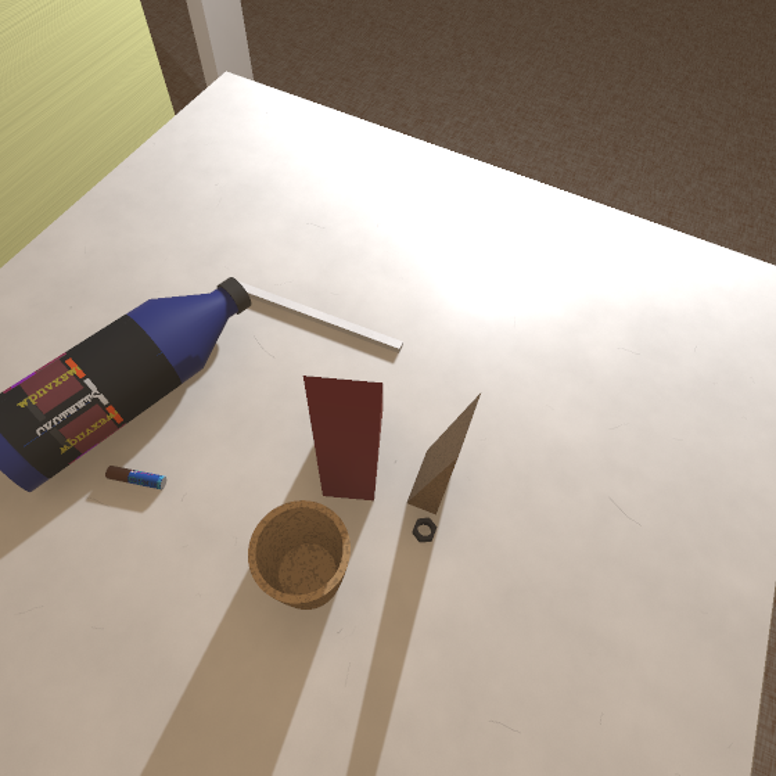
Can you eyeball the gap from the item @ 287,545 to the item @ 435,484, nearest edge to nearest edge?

approximately 6.5 cm

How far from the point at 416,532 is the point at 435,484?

approximately 5.5 cm

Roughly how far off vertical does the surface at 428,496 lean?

approximately 0°

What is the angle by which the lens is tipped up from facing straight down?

approximately 30°

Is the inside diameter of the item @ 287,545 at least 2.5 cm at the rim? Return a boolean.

true

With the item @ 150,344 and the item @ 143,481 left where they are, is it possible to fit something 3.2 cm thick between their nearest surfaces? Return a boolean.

false

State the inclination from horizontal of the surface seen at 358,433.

approximately 90°

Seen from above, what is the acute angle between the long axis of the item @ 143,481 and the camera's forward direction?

approximately 84°

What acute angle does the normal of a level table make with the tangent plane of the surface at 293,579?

approximately 90°

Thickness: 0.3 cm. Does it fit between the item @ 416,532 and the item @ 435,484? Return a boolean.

true

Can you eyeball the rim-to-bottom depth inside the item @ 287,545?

approximately 6.4 cm

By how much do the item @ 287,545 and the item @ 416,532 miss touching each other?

approximately 5.6 cm

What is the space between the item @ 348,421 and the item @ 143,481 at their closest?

approximately 12.1 cm

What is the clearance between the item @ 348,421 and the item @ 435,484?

approximately 2.5 cm

